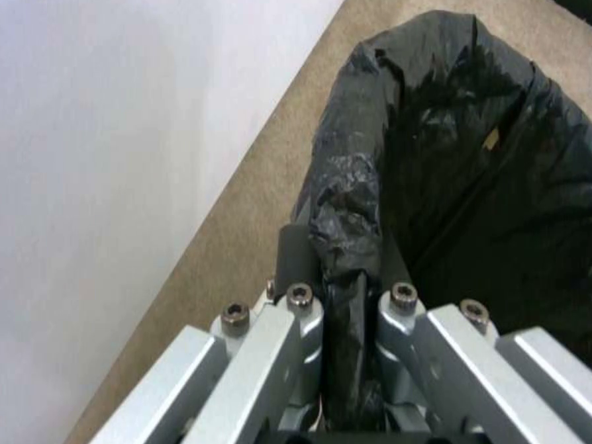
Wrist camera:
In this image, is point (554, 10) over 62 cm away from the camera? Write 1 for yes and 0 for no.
1
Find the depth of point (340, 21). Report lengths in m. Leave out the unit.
0.750
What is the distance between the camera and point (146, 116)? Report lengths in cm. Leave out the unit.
29.3
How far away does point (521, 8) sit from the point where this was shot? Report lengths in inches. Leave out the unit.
36.6
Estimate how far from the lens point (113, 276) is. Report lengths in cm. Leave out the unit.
36.2
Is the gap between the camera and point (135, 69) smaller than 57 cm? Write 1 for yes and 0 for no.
1
